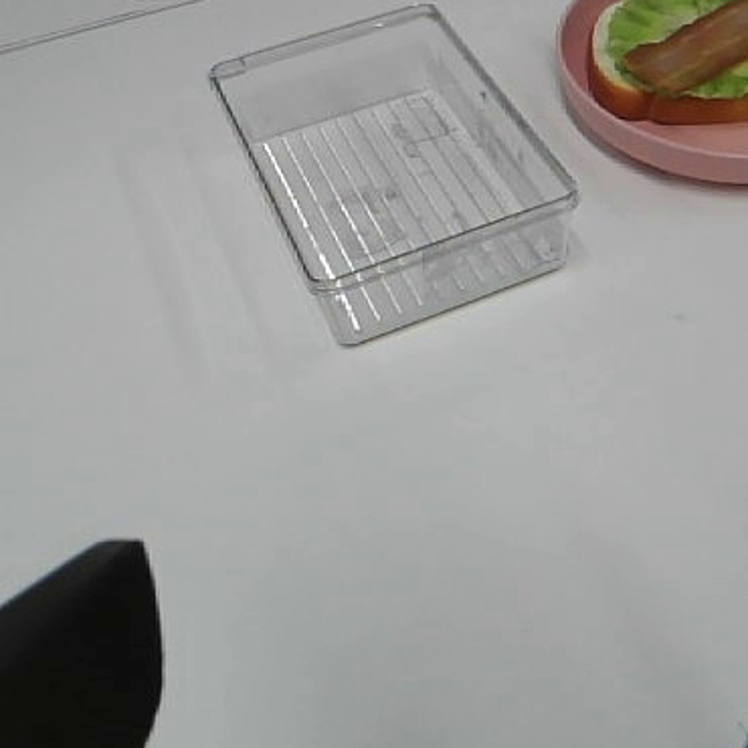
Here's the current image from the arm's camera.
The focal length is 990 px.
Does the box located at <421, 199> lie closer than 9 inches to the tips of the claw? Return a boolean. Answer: False
